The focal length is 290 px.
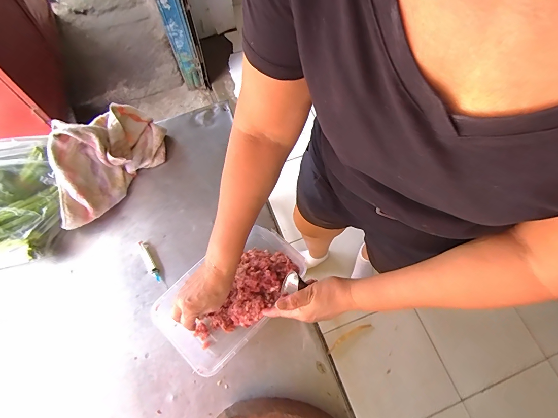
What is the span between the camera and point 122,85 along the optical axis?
154.5cm

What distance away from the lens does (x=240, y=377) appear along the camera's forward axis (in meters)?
0.53

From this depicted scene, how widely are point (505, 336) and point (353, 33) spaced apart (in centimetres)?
134.9

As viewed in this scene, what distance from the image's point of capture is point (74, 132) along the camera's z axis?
55.2 cm

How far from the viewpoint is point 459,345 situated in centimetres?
111.1

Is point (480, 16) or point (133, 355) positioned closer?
point (480, 16)

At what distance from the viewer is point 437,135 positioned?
201 millimetres

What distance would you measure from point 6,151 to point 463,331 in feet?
4.88

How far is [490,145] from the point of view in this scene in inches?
7.29

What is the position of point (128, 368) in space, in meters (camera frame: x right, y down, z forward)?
(-0.276, 0.292, 0.527)

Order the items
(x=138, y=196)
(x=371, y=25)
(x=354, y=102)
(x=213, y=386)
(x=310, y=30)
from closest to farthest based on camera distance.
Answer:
(x=371, y=25), (x=310, y=30), (x=354, y=102), (x=213, y=386), (x=138, y=196)

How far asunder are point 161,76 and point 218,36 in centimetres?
43.7

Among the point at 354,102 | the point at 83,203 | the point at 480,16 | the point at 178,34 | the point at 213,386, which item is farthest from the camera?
the point at 178,34

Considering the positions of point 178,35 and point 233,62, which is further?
point 233,62

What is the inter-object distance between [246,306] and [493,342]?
1.10 meters

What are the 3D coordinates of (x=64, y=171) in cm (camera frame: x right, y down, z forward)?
(-41.1, -7.1, 55.1)

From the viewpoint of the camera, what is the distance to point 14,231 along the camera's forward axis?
1.775 feet

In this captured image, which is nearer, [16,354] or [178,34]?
[16,354]

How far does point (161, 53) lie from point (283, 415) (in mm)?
1919

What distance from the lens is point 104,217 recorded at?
0.61 meters

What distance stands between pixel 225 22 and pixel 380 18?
1.85 m

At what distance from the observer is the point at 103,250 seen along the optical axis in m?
0.59

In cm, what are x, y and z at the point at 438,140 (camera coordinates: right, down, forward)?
(11.2, -4.8, 20.3)
